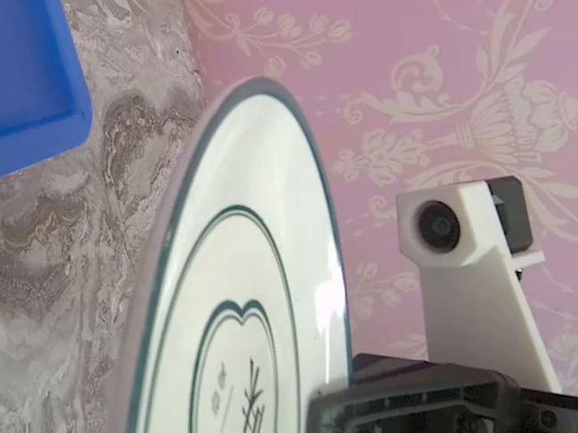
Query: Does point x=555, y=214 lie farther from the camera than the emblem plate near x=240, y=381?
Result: Yes
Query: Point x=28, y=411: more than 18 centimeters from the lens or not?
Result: Yes
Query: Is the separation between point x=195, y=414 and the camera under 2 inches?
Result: No
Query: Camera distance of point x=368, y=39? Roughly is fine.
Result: Around 67 centimeters
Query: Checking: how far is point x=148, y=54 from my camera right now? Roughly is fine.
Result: Around 53 centimeters
